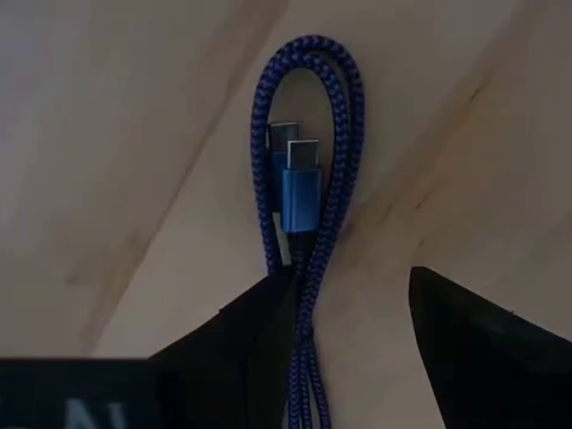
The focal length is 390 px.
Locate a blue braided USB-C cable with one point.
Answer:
[308,155]

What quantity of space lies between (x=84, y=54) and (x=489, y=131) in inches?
4.42

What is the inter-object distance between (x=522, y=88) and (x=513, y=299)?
64 millimetres

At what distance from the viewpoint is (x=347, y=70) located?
0.10 m

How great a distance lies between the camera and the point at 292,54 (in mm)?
96

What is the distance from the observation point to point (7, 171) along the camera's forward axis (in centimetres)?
13.0

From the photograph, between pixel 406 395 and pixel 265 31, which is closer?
pixel 265 31

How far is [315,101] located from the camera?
10.3cm

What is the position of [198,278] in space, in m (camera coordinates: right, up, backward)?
(-0.029, -0.021, -0.133)

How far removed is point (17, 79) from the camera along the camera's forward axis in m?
0.12

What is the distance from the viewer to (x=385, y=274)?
0.12 m

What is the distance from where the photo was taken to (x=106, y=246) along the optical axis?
13.4 centimetres

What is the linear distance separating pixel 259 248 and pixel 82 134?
0.06m

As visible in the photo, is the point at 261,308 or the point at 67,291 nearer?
the point at 261,308

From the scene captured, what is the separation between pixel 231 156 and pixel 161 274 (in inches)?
1.96

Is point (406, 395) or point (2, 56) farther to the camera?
point (406, 395)

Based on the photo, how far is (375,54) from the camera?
0.10 m

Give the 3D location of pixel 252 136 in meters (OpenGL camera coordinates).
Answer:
(-0.009, 0.021, -0.105)
